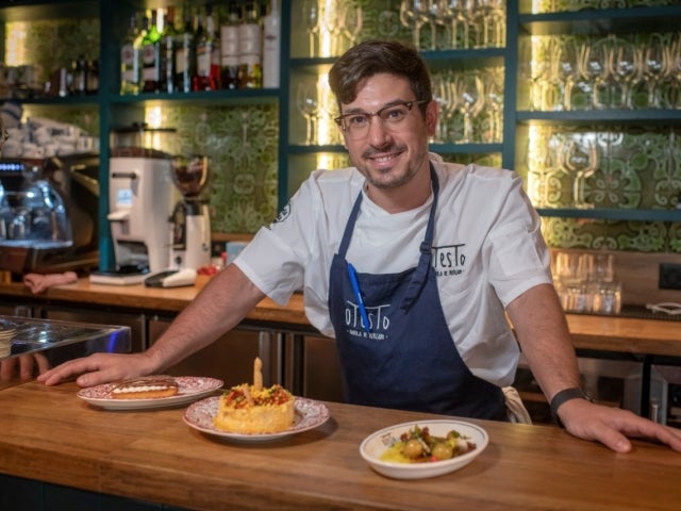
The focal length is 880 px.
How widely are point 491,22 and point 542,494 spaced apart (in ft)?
9.39

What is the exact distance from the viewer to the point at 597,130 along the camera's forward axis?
12.2ft

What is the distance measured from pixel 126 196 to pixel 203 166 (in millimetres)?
382

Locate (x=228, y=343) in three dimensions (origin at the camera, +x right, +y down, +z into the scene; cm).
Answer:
(-44, 34, 343)

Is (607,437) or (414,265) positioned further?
(414,265)

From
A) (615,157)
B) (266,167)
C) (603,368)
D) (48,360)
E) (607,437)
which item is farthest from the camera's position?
(266,167)

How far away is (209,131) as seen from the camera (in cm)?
448

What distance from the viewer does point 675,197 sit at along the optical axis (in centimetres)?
361

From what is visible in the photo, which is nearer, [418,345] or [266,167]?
[418,345]

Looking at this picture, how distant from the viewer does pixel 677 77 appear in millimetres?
3349

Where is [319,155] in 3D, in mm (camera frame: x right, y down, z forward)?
(-98, -468, 4130)

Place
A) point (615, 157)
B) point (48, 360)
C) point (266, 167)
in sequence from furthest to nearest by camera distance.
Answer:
point (266, 167), point (615, 157), point (48, 360)

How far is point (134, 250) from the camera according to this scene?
13.6 feet

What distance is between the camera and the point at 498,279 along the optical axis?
6.58 feet

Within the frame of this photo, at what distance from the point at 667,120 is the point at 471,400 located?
5.92ft

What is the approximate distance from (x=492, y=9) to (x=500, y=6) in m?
0.04

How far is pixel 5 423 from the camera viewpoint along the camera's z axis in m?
1.65

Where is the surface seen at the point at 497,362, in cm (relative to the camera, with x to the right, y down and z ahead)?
(39, 26, 216)

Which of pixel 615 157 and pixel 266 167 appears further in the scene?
pixel 266 167

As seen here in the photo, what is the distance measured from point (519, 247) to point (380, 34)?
231cm

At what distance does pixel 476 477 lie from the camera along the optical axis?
53.9 inches

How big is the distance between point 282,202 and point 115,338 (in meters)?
1.75

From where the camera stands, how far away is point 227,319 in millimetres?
2216
